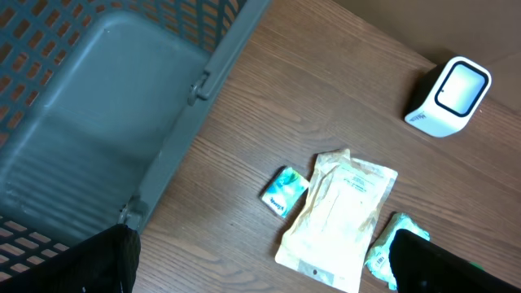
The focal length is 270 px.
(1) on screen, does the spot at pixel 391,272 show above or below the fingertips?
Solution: below
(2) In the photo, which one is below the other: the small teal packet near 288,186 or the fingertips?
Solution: the fingertips
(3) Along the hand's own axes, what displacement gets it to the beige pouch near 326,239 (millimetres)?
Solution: right: 108 mm, down: 257 mm, forward: 254 mm
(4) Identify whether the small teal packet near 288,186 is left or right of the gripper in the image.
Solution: right
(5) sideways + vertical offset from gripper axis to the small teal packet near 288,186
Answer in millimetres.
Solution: right: 45 mm, down: 180 mm
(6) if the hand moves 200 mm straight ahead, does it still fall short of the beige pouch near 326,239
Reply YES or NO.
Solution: YES
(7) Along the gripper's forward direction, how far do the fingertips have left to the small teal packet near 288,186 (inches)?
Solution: around 11.6 in
